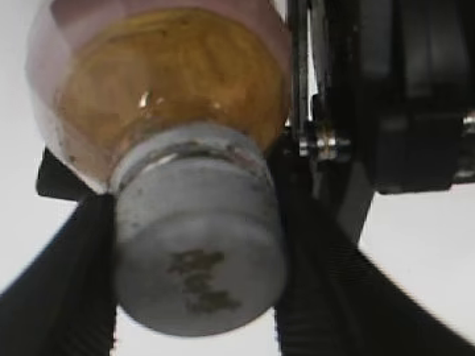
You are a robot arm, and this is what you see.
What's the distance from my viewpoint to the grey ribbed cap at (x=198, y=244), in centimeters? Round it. Its depth is about 10 centimeters.
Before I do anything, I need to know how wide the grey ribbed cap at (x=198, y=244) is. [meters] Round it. Looks like 0.03 meters.
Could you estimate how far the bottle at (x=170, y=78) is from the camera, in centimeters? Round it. The depth is 12 centimeters.
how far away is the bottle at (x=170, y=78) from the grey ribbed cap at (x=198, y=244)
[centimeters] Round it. Roughly 4 centimeters in a straight line.
